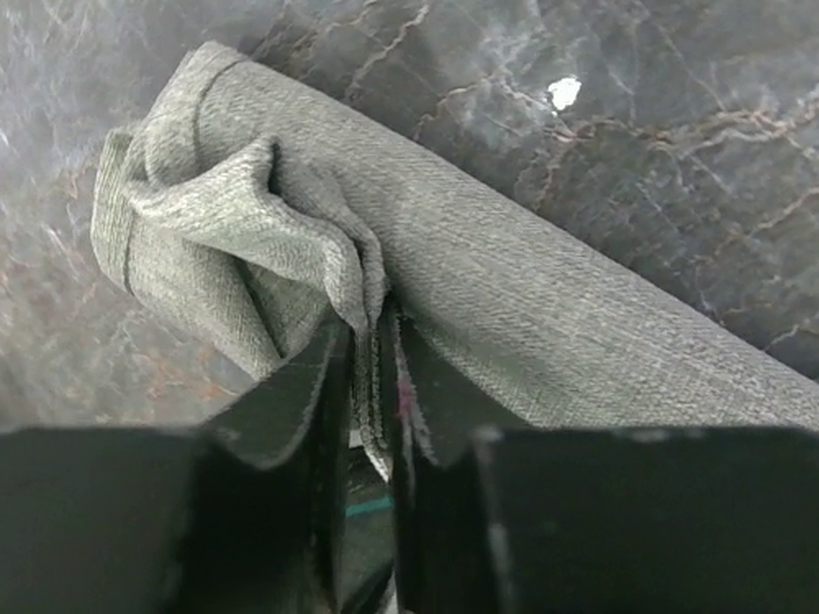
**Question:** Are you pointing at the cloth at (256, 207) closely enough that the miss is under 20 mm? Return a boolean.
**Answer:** False

